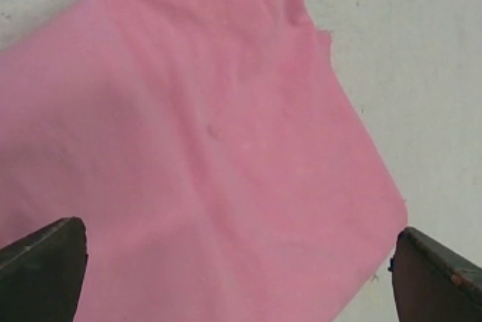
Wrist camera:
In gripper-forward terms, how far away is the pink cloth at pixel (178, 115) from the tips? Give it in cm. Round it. 10 cm
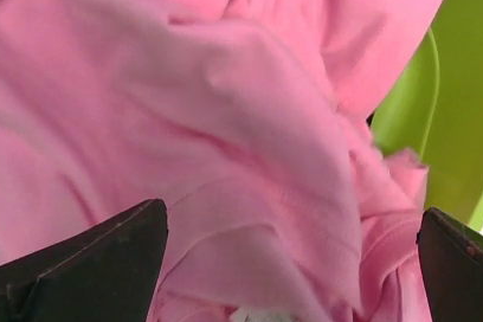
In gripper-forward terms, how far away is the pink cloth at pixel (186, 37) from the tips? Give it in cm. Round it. 5 cm
